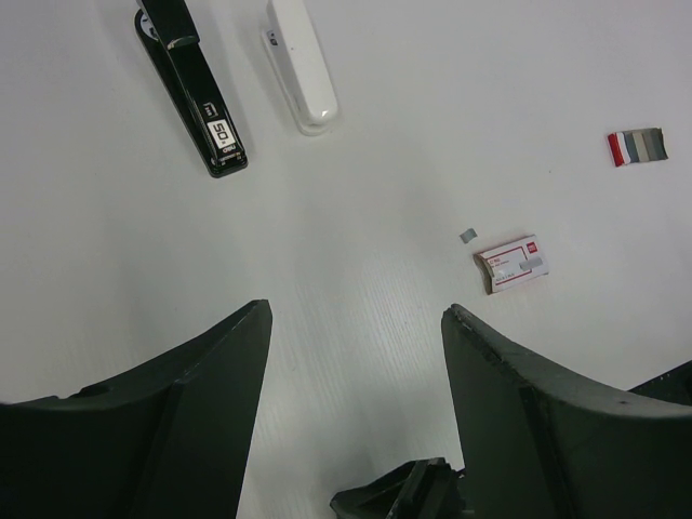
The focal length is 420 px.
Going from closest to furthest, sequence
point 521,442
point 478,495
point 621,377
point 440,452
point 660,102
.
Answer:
point 521,442
point 478,495
point 440,452
point 621,377
point 660,102

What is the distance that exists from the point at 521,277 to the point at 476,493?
0.316m

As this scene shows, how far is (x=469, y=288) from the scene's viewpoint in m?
0.389

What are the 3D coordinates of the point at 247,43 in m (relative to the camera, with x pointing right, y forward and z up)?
(-0.091, 0.364, 0.188)

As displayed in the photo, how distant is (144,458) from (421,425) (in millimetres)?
324

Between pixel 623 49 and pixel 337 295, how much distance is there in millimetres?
461

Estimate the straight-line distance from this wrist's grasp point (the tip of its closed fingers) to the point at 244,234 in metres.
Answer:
0.212

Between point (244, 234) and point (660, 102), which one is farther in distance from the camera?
point (660, 102)

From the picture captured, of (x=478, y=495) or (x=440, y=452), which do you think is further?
(x=440, y=452)

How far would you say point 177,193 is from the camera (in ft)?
1.079

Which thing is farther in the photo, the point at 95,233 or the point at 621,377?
the point at 621,377

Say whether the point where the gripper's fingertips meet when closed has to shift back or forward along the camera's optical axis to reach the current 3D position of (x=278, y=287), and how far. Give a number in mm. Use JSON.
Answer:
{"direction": "forward", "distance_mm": 190}

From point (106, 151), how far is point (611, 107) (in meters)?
0.517

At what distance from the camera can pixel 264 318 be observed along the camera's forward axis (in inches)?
5.70

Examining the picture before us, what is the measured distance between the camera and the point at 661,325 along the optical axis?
447 mm

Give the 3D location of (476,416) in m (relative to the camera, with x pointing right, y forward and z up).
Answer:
(0.032, 0.107, -0.040)

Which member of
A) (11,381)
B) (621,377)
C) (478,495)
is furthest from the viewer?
(621,377)

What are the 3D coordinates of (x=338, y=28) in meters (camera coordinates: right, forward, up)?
(-0.012, 0.393, 0.217)

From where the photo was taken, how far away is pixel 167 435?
0.072 metres

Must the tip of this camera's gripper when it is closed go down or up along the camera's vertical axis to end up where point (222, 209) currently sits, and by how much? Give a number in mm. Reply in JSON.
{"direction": "up", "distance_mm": 60}

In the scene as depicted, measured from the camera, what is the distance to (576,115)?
46.0cm

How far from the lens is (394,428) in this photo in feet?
1.142

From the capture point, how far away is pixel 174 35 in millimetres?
290

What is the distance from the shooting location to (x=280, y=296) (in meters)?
0.339

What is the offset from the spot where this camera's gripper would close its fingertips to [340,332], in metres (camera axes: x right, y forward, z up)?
(-0.010, 0.199, -0.040)

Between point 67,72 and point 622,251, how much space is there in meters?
0.540

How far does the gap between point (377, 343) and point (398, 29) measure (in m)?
0.302
